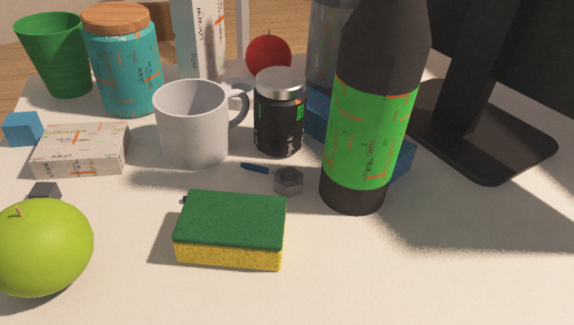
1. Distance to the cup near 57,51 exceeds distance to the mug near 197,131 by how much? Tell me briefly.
The cup near 57,51 is farther by 85 mm.
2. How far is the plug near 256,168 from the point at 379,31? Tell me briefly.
About 223 mm.
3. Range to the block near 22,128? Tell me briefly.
Its depth is about 465 mm.
